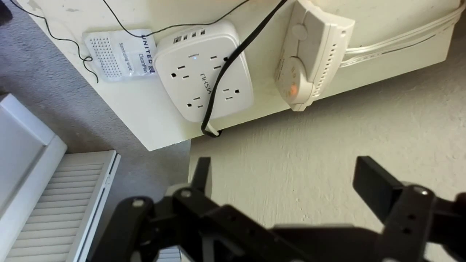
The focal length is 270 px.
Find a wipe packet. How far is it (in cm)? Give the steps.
Position in the image: (119, 54)
Edges: (118, 30), (123, 80)
Size in the image = √((123 − 118)² + (80 − 30)²) = 50 px
Physical size ≈ 6.3 cm
Distance = focal length × physical size ÷ size in the image = 270 × 6.3 ÷ 50 = 34.0 cm
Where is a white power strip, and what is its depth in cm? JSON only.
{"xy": [205, 72], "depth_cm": 30.3}
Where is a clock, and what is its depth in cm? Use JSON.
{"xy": [309, 54], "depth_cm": 27.6}
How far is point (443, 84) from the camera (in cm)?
40.1
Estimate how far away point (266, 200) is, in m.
0.35
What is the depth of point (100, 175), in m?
1.22
